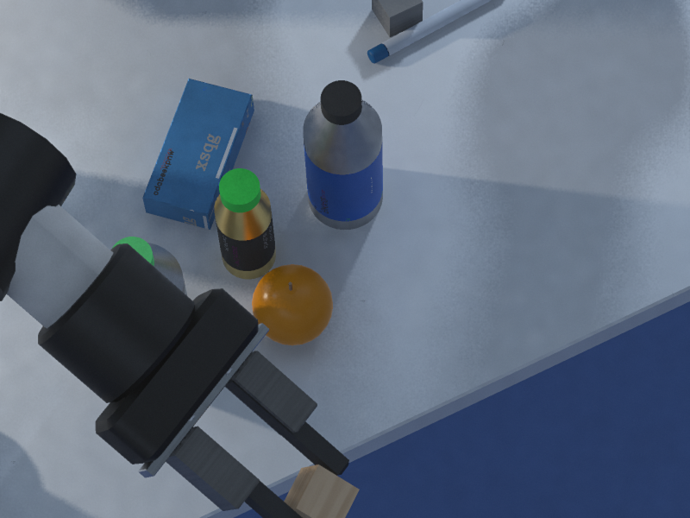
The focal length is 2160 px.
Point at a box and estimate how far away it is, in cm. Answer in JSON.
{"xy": [198, 153], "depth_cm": 169.0}
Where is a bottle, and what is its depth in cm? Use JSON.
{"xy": [343, 158], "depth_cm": 158.8}
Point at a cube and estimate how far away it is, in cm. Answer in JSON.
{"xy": [320, 494], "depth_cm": 120.3}
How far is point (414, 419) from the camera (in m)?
1.62
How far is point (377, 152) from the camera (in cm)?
160.5
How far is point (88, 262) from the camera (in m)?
1.16
